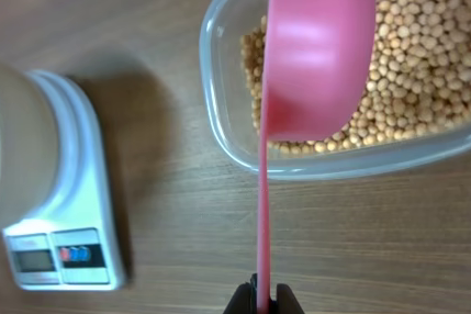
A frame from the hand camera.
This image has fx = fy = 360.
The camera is 9.8 inches above the work surface.
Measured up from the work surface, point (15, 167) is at 3.5 inches.
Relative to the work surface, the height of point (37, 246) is 0.8 inches.
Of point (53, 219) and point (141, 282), point (141, 282) is lower.
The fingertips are 6.5 inches off the work surface.
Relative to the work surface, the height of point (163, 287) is 0.0 inches.
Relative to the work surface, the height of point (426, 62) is 1.2 inches.
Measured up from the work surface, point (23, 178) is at 3.2 inches.
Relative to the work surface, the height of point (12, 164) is 3.6 inches.
